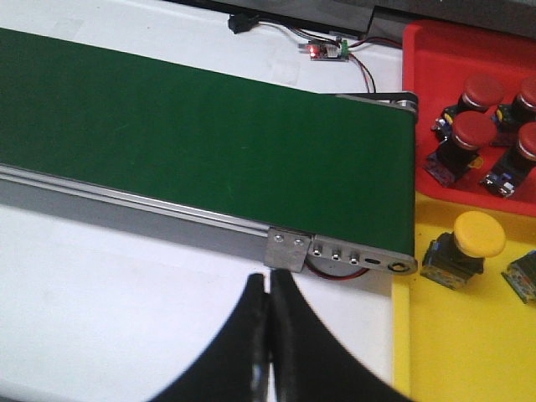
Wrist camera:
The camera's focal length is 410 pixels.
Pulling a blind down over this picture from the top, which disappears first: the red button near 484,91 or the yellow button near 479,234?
The red button
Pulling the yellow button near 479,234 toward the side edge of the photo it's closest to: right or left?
Right
